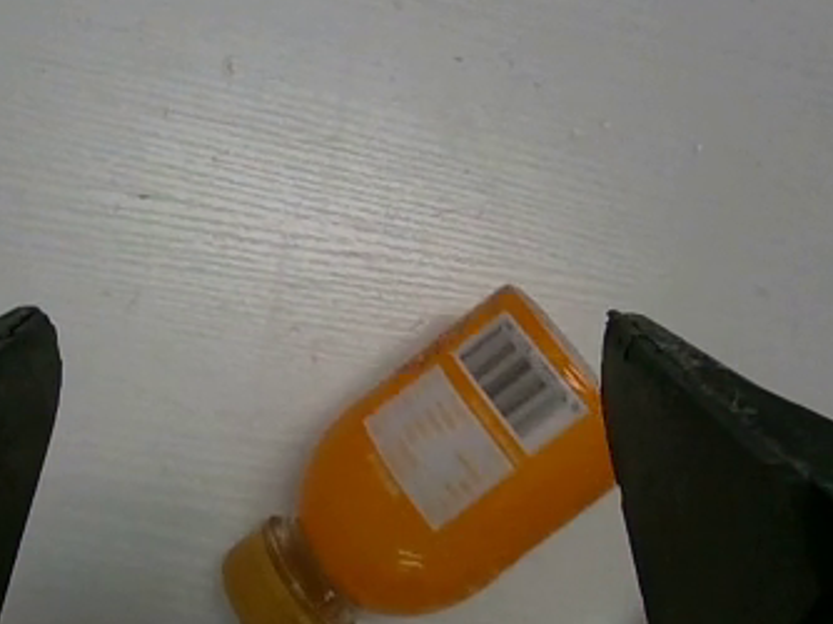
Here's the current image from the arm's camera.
Where along the depth axis is the orange bottle, counting from the camera?
A: 38.4 centimetres
B: 25.3 centimetres
B

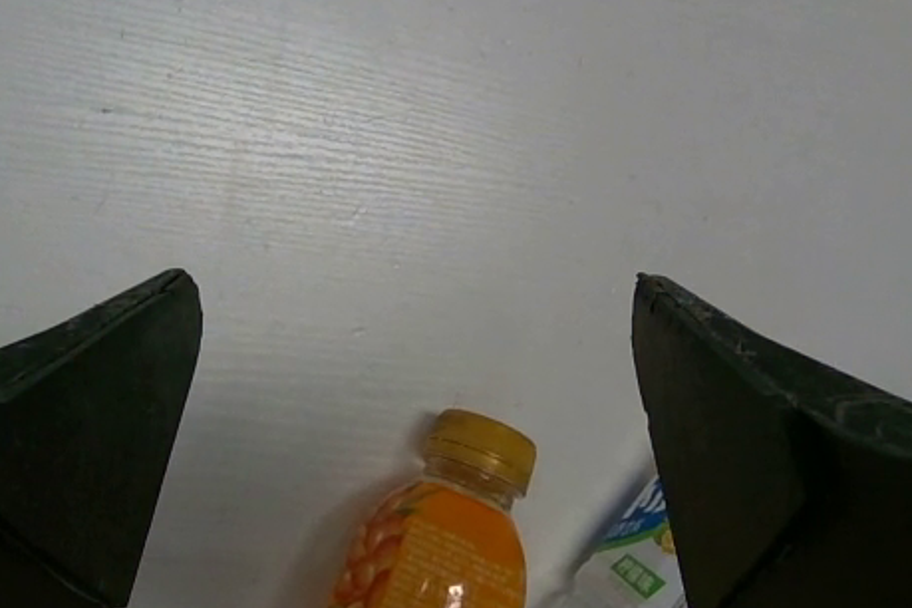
Where along the depth axis is the orange bottle, counting from the camera?
A: 12.9 centimetres
B: 24.3 centimetres
B

